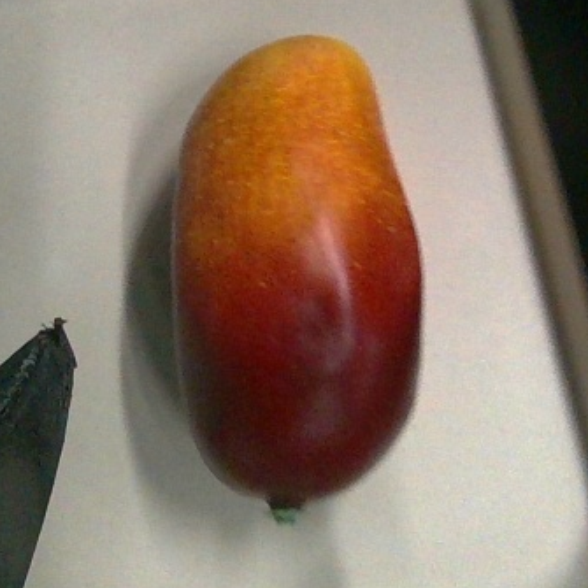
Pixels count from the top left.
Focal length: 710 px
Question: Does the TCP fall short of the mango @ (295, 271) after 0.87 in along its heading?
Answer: yes

